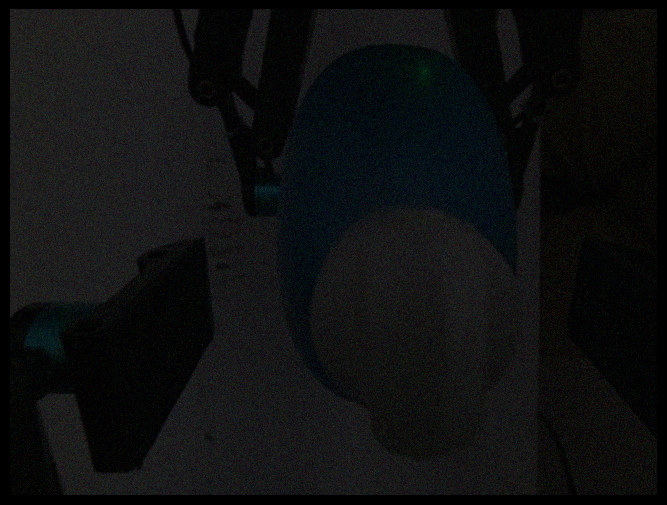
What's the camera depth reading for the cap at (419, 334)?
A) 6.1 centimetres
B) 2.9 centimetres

A

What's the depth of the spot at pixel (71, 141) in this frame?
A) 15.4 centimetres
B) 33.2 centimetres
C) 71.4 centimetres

B

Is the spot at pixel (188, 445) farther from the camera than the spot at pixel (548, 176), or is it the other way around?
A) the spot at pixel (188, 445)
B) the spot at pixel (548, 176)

B

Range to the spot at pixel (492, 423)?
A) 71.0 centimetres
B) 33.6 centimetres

B

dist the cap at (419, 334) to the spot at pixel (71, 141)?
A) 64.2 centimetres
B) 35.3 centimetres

B

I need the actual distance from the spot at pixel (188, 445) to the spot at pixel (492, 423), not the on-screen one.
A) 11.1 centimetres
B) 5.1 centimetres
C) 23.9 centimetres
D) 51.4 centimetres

C

